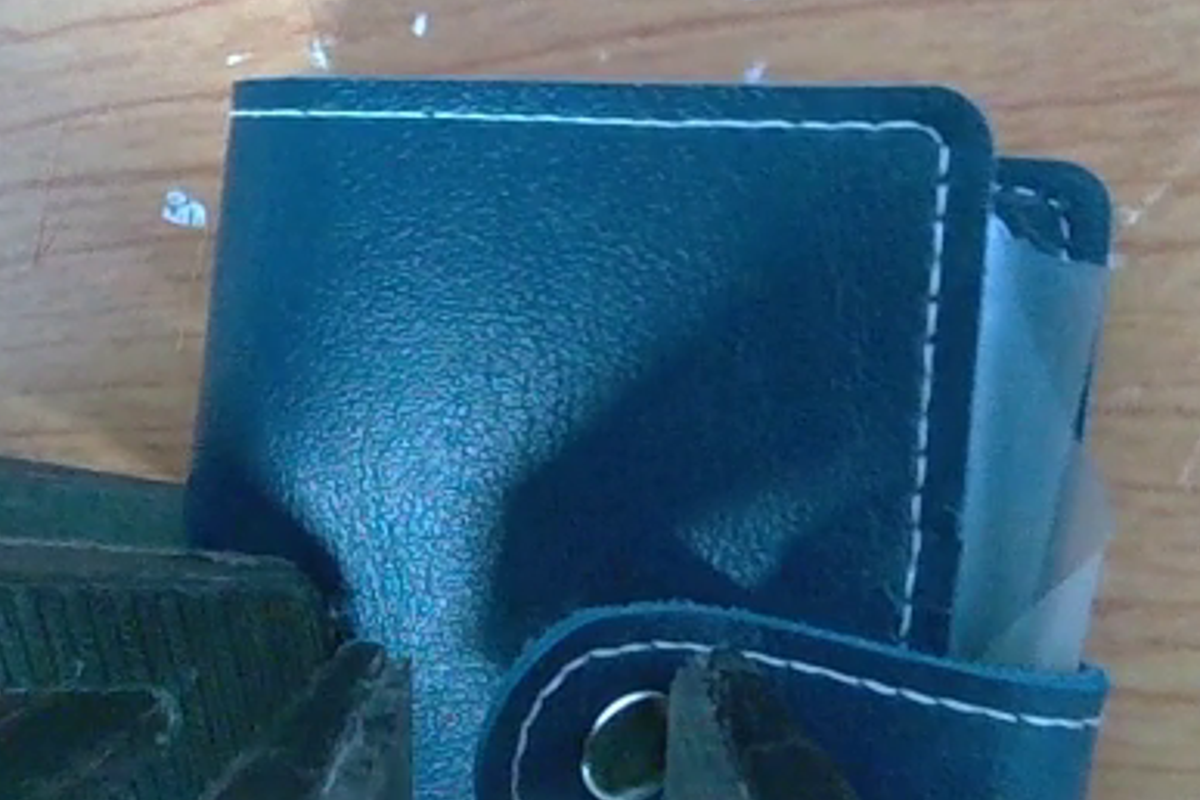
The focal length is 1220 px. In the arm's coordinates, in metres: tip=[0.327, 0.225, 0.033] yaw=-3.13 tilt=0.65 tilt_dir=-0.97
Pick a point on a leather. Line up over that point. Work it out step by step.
Leather: at (606, 361)
Spot straight below the gripper: (551, 699)
Offset right in the picture ≈ 0.003 m
Offset up in the picture ≈ 0.027 m
Picture right, in the arm's axes = (cos(yaw), sin(yaw)) = (cos(-3.13), sin(-3.13)) = (-1.000, -0.012)
Picture up, in the arm's axes = (-sin(yaw), cos(yaw)) = (0.012, -1.000)
Move = offset right × picture right + offset up × picture up = 0.003 × (-1.000, -0.012) + 0.027 × (0.012, -1.000) = (-0.003, -0.027) m
Target = tip + move = (0.327, 0.225) + (-0.003, -0.027) = (0.324, 0.198) m
Length of the move = √((-0.003)² + (-0.027)²) = 0.027 m
Lined up to begin with (within 0.02 m)? 0.027 ≥ 0.02, so no
